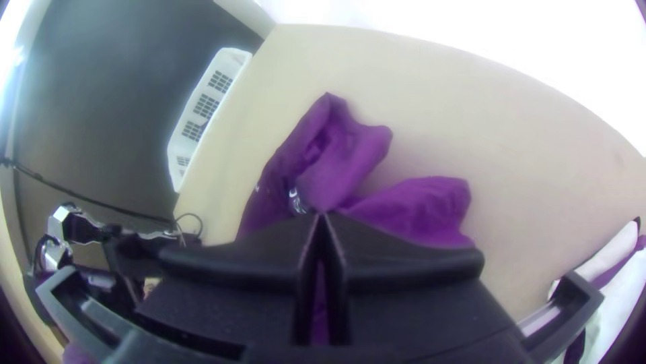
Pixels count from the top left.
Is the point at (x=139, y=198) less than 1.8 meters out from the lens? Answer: yes
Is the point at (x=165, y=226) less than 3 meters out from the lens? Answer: yes
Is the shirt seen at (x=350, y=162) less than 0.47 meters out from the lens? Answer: yes
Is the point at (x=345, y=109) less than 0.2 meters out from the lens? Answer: no
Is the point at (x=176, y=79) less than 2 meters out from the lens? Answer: yes
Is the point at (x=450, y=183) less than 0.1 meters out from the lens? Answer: no
